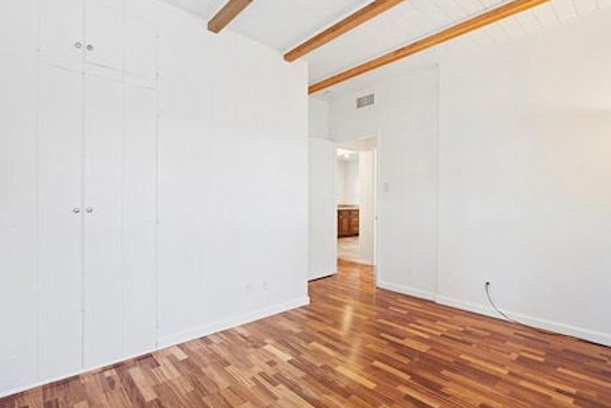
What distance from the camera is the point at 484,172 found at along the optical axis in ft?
11.7

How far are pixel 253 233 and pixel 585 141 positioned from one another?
11.2ft

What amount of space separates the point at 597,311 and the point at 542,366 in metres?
0.95

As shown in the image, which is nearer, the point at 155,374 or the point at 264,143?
the point at 155,374

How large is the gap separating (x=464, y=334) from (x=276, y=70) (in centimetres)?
350

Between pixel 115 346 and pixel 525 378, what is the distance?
3180mm

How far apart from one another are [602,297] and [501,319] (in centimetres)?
90

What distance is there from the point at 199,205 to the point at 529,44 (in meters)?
3.80

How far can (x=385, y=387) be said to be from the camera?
85.2 inches

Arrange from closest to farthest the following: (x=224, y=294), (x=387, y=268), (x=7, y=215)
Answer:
1. (x=7, y=215)
2. (x=224, y=294)
3. (x=387, y=268)

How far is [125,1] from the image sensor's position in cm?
250

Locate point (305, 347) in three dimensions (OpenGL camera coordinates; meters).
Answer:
(0.00, -1.29, -2.75)

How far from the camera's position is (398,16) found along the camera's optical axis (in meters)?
2.91

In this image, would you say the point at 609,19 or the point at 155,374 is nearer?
the point at 155,374

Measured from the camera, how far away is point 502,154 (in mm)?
3435

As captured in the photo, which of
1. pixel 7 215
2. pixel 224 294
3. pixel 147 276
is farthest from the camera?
pixel 224 294

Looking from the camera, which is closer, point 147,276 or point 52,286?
point 52,286

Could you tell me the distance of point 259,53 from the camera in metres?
3.45

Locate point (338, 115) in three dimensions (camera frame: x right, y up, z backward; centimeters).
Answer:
(57, 153, -533)

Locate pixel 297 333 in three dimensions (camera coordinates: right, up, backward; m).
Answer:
(-0.08, -1.29, -3.05)

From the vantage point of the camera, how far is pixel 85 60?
231cm

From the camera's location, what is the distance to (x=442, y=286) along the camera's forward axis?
12.9 feet

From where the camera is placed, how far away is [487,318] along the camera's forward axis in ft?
11.3
